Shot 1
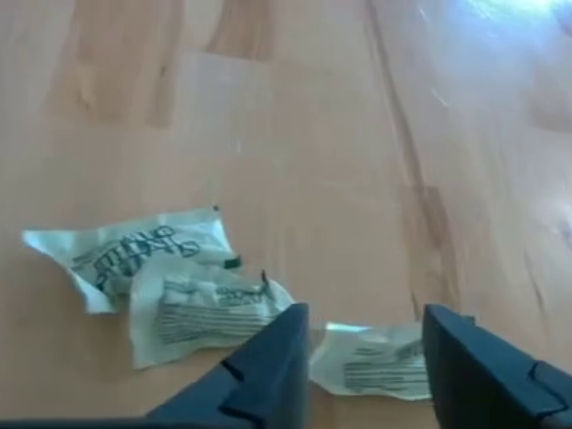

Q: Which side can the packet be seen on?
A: left
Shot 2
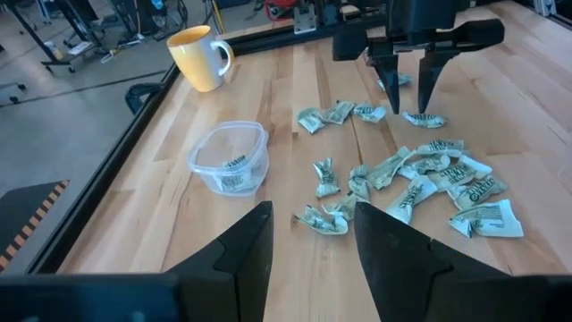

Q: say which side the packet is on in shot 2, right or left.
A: right
